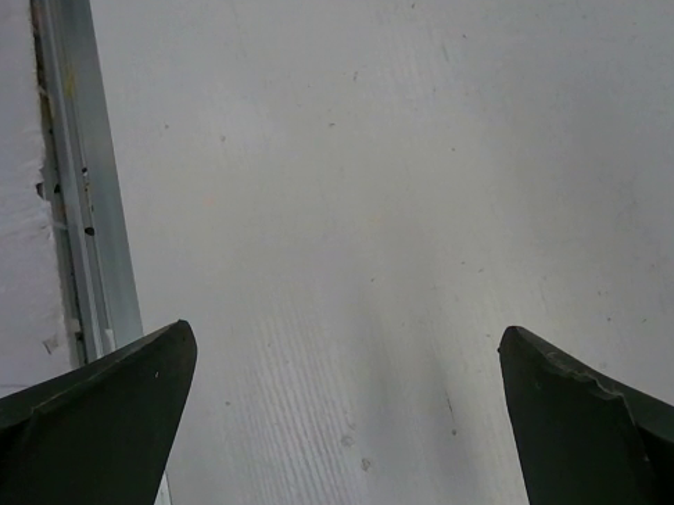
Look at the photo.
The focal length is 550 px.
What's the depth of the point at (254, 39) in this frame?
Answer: 34.7 cm
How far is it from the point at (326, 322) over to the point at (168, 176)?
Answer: 13.2 cm
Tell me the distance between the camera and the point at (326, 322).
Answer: 29.6 cm
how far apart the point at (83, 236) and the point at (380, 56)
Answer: 21.0 cm
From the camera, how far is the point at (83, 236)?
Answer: 33.8 cm
